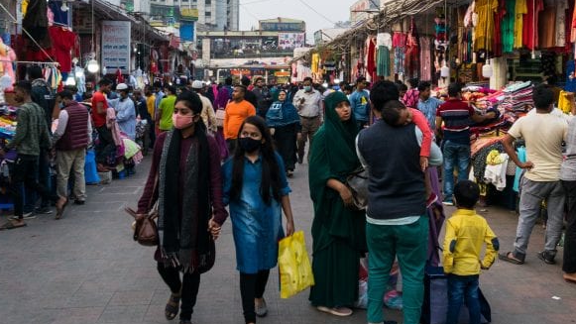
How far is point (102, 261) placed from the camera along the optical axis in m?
6.79

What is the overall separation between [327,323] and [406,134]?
61.0 inches

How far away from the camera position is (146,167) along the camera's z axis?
574 inches

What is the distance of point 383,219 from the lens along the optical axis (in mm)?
4411

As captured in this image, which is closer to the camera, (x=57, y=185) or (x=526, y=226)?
(x=526, y=226)

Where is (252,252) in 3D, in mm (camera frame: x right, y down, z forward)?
(-234, 599, 4604)

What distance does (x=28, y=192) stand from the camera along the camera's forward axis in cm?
932

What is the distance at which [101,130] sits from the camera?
12.1 m

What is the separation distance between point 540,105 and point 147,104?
11363 millimetres

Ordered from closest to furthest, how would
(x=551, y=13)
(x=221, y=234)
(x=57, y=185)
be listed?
(x=221, y=234) → (x=57, y=185) → (x=551, y=13)

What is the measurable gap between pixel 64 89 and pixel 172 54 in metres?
25.1

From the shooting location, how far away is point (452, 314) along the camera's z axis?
456cm

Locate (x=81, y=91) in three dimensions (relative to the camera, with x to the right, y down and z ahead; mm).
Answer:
(-4761, -1643, 15970)

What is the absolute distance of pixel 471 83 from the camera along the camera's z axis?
15209 millimetres

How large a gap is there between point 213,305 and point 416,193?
196cm

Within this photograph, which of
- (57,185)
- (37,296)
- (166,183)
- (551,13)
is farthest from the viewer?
(551,13)

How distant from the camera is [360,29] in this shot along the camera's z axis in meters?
23.6

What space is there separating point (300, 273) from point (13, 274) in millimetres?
3007

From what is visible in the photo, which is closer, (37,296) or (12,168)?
(37,296)

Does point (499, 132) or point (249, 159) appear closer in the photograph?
point (249, 159)

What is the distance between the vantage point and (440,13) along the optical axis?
16983 mm

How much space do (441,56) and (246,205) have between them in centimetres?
1246

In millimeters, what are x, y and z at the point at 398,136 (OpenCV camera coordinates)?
(716, -168, 4383)
